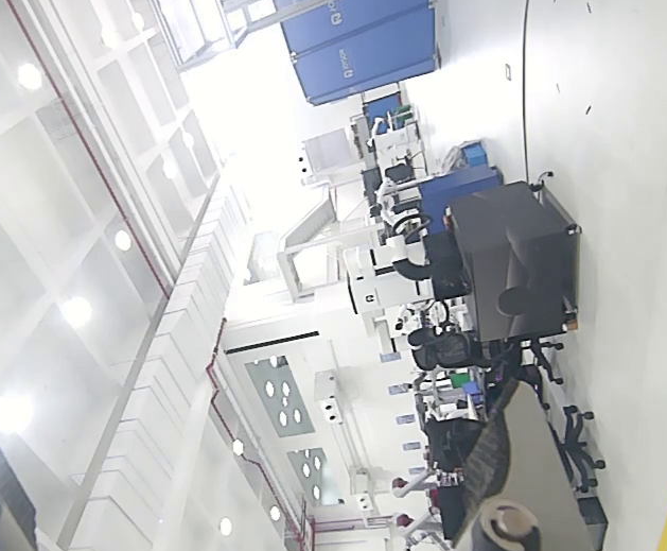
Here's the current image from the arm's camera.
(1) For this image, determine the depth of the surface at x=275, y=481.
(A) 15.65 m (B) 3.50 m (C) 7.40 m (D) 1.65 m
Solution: C
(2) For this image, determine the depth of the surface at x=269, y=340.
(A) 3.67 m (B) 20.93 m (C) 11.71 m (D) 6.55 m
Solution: D
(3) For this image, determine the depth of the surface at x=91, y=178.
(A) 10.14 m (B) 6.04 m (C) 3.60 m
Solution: B
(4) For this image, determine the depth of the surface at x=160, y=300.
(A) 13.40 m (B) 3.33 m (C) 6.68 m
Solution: C
